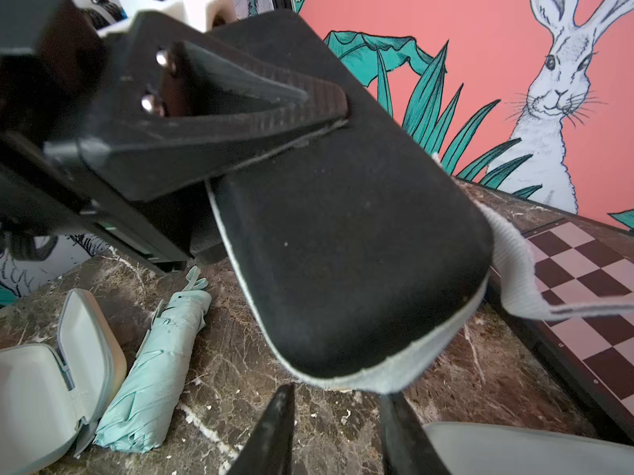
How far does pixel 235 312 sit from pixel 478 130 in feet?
1.540

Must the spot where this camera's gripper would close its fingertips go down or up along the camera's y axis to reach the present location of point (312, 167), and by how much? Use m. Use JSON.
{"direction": "up", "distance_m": 0.073}

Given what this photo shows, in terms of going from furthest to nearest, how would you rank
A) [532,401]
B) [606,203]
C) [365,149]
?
[606,203], [532,401], [365,149]

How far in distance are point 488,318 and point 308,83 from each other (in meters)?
0.307

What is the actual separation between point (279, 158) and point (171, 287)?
402 millimetres

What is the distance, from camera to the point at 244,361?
31.1 cm

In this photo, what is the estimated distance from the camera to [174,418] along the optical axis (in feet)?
0.933

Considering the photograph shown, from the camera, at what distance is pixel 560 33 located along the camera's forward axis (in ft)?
1.056

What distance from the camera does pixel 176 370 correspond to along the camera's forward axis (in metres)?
0.293

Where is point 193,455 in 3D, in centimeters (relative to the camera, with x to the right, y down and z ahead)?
(-11.8, 19.5, 25.8)

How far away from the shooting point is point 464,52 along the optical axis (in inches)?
15.96

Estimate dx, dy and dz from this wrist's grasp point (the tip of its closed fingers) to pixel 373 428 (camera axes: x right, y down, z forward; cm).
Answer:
(4.6, 11.2, 14.6)

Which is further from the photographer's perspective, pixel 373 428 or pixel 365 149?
pixel 373 428

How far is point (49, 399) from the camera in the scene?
1.012ft

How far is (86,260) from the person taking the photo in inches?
19.73

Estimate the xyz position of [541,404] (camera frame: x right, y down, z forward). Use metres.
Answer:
(0.203, 0.141, 0.224)

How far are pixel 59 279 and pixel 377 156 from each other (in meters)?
0.612

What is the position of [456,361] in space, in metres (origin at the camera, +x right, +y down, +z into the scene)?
(0.144, 0.119, 0.263)

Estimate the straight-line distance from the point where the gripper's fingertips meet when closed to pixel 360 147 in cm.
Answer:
8.0

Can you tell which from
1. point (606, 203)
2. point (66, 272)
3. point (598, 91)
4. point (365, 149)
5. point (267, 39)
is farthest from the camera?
point (66, 272)

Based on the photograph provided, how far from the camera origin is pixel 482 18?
373 mm

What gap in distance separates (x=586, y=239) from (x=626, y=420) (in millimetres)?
191

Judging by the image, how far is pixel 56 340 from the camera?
0.386m

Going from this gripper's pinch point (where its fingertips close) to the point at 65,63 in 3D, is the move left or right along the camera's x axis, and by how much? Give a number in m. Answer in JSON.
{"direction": "left", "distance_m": 0.070}

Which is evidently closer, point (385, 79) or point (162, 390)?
point (162, 390)

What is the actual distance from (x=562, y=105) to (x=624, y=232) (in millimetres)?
183
